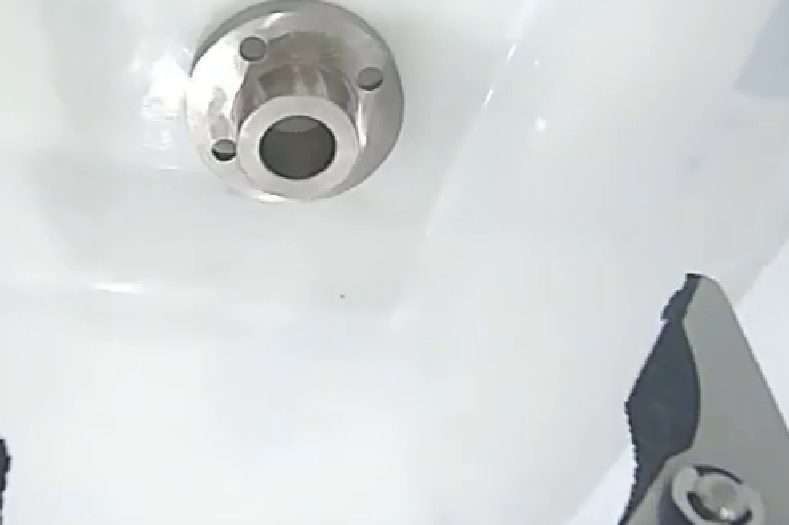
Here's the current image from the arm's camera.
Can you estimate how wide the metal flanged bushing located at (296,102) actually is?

Close to 5.5 cm.

